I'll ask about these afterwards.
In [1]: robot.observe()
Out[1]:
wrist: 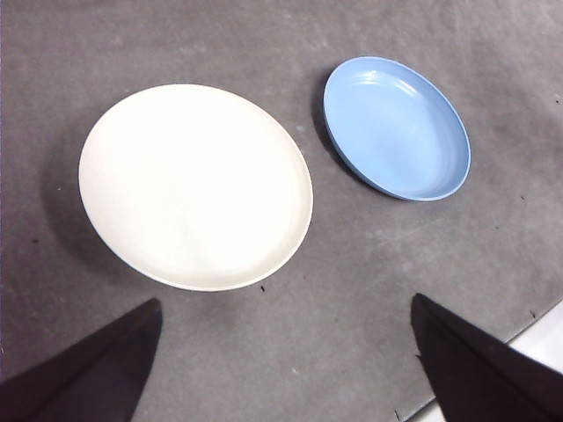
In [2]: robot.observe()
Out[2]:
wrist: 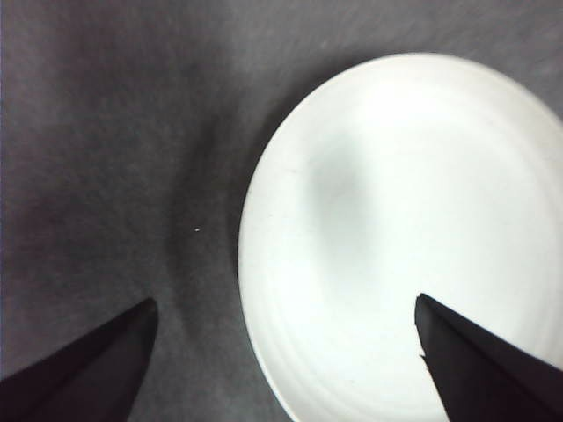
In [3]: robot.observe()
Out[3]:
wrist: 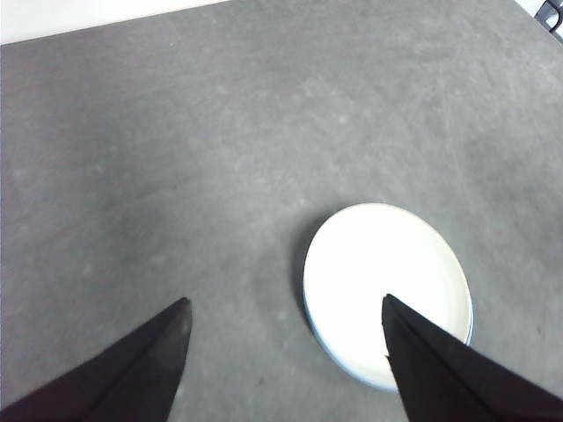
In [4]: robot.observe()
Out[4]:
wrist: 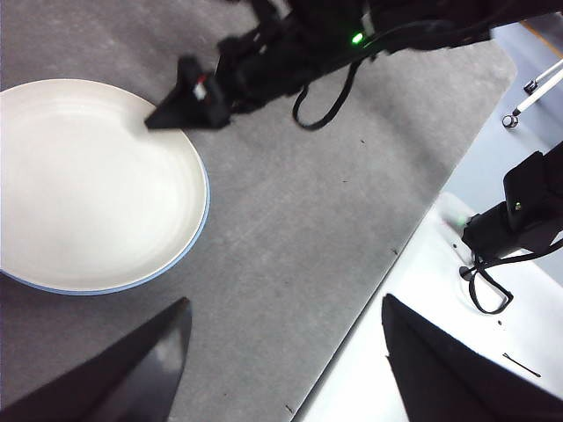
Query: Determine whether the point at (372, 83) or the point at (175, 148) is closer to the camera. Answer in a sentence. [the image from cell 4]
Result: Comparing the point at (372, 83) and the point at (175, 148), the smaller distance from the camera belongs to the point at (175, 148).
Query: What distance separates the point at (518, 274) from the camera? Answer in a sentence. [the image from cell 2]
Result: The point at (518, 274) is at a depth of 227 millimeters.
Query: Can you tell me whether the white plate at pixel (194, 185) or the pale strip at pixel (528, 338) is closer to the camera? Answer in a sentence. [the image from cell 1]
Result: From the camera's viewpoint, the closer of the white plate at pixel (194, 185) and the pale strip at pixel (528, 338) is the white plate.
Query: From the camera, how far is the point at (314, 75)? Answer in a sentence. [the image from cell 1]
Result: From where the picture was taken, the point at (314, 75) is about 495 millimeters away.
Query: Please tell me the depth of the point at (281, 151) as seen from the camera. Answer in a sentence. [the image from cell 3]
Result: The point at (281, 151) lies at roughly 538 millimeters from the camera.
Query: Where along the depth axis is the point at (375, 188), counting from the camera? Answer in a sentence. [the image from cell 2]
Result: The point at (375, 188) sits 215 millimeters from the camera.
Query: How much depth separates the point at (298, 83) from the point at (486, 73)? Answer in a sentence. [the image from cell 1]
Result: From the viewpoint, the point at (486, 73) is farther than the point at (298, 83) by approximately 160 millimeters.
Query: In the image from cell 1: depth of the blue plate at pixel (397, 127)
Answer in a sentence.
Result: The blue plate at pixel (397, 127) lies at roughly 505 millimeters from the camera.
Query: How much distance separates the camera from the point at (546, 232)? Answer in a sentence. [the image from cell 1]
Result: The camera's distance to the point at (546, 232) comes out to 529 millimeters.
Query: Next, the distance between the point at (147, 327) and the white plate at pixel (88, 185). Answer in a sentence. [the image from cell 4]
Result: From the point at (147, 327) to the white plate at pixel (88, 185) it is 288 millimeters.
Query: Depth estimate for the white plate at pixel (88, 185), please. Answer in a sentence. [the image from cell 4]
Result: The white plate at pixel (88, 185) sits 348 millimeters from the camera.
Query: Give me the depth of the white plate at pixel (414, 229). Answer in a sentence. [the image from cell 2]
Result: The depth at the white plate at pixel (414, 229) is 217 millimeters.
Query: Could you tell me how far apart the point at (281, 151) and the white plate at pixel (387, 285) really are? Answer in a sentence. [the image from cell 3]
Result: The segment joining the point at (281, 151) and the white plate at pixel (387, 285) has a length of 221 millimeters.
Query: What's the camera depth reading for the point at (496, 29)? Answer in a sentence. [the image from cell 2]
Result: Measured from the camera, the point at (496, 29) is 252 millimeters away.
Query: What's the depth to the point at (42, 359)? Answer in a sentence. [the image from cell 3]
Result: The depth of the point at (42, 359) is 370 millimeters.
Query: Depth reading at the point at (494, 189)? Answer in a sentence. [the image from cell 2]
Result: The point at (494, 189) sits 232 millimeters from the camera.
